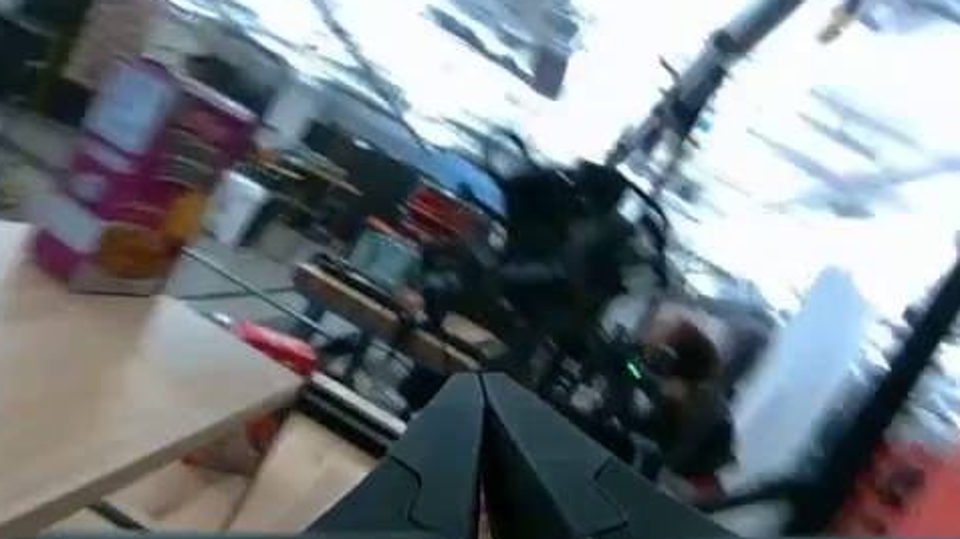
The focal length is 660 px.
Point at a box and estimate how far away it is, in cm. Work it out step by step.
Location: (166, 136)
Edge pixels: (79, 289), (194, 83)
Size in the image = √((194 - 79)² + (289 - 83)²) = 236 px
Physical size ≈ 12.4 cm
Depth = focal length × physical size / size in the image = 660 × 12.4 / 236 = 34.7 cm
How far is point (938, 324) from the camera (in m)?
0.705
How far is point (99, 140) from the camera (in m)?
0.330
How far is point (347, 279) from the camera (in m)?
2.008
